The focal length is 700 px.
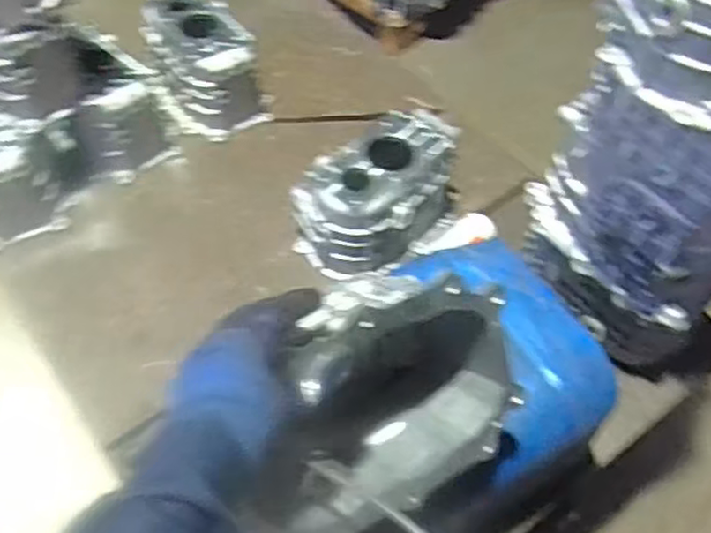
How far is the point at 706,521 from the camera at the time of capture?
1.443 m

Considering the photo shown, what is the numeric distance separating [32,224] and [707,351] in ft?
3.661

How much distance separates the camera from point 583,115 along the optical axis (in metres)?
0.940

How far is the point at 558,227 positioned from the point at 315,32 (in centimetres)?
87.0

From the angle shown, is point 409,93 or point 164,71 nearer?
point 164,71

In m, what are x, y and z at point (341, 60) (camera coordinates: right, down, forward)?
(-0.029, -0.442, 1.511)

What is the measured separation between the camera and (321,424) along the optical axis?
2.425 ft

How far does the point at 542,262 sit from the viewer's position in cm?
110.9

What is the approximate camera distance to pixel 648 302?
92.3 cm

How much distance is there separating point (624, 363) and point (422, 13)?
5.211 ft

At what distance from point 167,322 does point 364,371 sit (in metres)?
0.440

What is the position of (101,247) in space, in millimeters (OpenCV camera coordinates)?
(-423, -32, 1170)

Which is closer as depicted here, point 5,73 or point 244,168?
point 5,73

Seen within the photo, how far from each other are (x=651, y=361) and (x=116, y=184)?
2.985 ft

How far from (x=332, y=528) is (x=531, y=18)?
1.750 metres

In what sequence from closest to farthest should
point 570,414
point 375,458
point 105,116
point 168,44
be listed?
point 375,458
point 570,414
point 105,116
point 168,44

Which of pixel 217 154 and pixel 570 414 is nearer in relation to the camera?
pixel 570 414

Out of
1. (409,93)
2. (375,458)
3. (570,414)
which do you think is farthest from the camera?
(409,93)

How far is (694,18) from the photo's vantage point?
60.5cm

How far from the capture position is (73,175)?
1.168 meters

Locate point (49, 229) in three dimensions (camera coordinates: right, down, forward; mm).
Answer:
(-512, -61, 1178)

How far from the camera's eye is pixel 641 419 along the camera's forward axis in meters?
1.049

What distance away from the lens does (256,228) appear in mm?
1175
